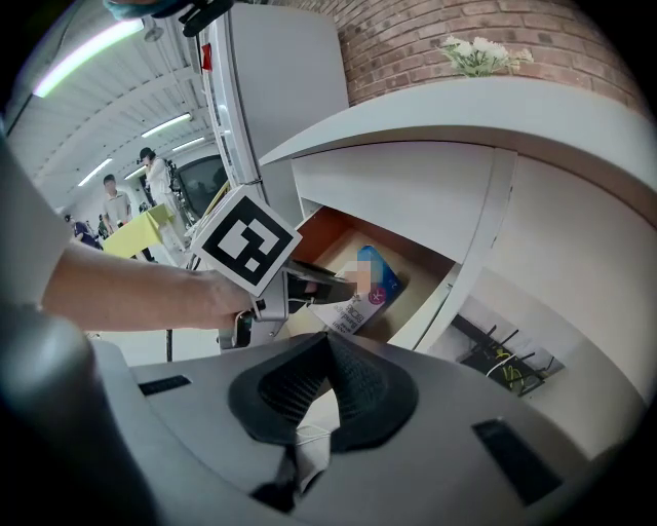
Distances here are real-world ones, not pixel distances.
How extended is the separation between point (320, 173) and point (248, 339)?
23.7 centimetres

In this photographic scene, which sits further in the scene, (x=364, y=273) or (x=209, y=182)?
(x=209, y=182)

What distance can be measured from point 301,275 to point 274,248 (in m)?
0.045

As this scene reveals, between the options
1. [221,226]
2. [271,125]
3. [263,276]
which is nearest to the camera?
[221,226]

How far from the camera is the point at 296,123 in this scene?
50.7 centimetres

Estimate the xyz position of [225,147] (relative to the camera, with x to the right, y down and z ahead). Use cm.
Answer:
(-66.3, -71.3, 75.0)

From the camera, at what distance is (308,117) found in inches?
20.25

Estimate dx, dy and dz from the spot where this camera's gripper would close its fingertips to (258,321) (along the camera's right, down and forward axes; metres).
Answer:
(-0.069, 0.011, 0.043)

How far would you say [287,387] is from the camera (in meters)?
0.061

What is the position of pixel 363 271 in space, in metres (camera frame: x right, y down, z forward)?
(0.051, 0.018, 0.232)

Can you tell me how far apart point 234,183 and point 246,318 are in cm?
111.6

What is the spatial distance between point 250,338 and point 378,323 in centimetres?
19.8

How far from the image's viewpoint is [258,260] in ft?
0.410

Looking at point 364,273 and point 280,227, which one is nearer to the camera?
point 280,227

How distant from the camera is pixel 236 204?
11.0 centimetres

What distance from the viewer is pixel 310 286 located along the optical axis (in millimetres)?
177

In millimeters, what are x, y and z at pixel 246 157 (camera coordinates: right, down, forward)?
(-307, -378, 476)

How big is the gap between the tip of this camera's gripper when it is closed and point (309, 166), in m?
0.232

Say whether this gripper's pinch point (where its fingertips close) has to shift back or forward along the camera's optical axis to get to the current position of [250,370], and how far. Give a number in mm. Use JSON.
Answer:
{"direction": "back", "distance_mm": 55}

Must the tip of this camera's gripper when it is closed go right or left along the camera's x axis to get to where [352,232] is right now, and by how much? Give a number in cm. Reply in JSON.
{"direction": "right", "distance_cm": 6.2}

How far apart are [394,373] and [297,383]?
0.162 feet

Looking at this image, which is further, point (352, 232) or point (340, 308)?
point (352, 232)

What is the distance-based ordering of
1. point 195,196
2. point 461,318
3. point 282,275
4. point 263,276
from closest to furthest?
point 263,276 < point 282,275 < point 461,318 < point 195,196

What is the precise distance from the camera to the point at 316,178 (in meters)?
0.222

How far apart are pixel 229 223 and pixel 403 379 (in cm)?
14.5

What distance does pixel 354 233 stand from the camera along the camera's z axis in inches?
14.41

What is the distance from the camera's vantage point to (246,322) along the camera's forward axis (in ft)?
0.513
